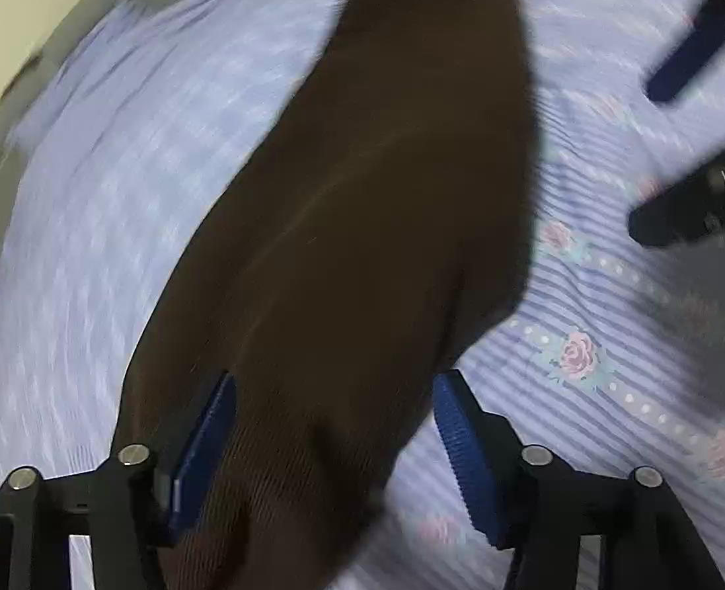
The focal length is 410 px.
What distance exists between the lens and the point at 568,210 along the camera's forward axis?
0.171 meters

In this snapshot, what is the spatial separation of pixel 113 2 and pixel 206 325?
1567 mm

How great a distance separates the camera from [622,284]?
0.145 m

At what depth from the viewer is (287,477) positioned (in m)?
0.156

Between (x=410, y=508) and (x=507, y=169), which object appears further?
(x=507, y=169)

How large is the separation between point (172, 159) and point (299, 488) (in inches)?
15.58

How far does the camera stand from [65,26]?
98.4 centimetres

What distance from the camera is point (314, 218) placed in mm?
198

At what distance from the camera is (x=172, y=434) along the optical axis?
83mm

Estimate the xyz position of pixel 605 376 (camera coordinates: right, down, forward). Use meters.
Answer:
(0.094, 0.032, 0.136)

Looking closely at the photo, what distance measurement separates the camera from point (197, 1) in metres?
0.911

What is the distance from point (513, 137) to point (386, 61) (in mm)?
111

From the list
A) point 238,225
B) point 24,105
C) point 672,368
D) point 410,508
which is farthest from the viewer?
point 24,105

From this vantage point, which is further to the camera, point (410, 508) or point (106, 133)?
point (106, 133)

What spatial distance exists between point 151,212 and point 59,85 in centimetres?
119.3

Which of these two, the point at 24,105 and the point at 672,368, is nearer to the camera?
the point at 672,368

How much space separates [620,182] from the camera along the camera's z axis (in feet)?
0.529

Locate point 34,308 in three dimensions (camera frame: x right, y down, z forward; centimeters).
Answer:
(-54.4, 3.1, 52.0)

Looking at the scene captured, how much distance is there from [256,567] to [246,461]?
0.053 meters

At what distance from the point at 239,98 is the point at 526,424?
41.7 cm

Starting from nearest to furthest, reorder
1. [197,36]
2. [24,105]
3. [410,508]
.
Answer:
1. [410,508]
2. [197,36]
3. [24,105]

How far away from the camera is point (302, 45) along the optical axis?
1.267 feet

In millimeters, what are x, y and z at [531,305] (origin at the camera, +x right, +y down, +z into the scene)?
(72, 5, 164)
